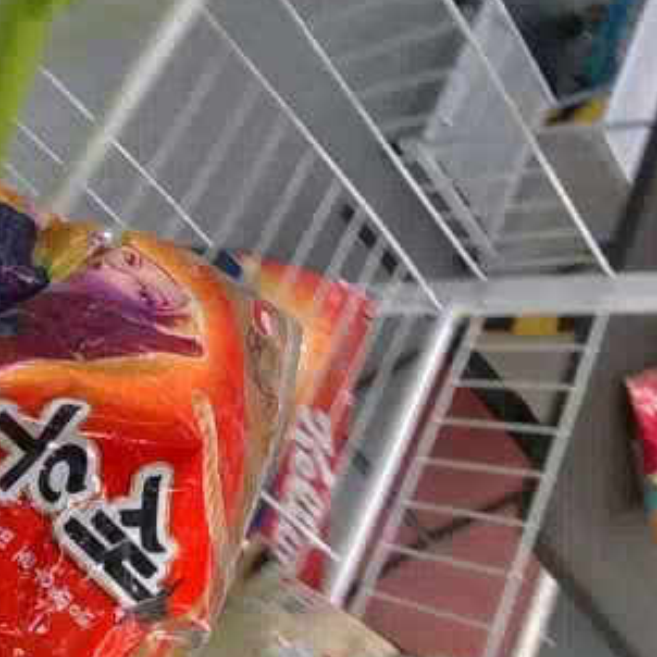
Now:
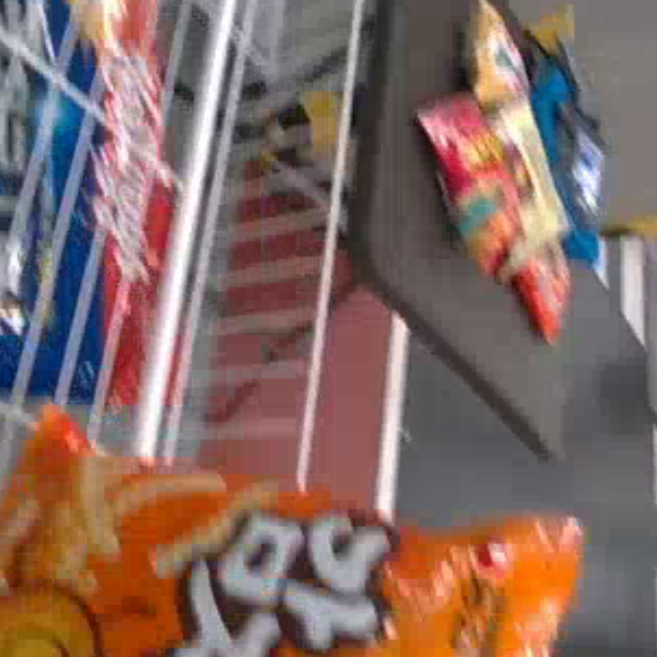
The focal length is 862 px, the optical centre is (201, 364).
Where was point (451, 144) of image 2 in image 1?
out of view
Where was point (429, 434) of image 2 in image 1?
[575, 643]
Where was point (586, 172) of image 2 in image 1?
out of view
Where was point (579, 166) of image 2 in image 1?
out of view
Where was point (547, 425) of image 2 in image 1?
out of view
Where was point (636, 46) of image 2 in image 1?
out of view
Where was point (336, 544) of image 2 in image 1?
out of view
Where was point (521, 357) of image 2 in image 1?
out of view
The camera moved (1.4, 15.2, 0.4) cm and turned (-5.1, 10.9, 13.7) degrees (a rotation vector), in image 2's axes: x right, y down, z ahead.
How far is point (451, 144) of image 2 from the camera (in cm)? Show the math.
Same point in image 1: out of view, so can't triangulate
Depth ≈ 116.5 cm
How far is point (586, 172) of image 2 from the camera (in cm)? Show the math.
Same point in image 1: out of view, so can't triangulate
Depth ≈ 155.2 cm
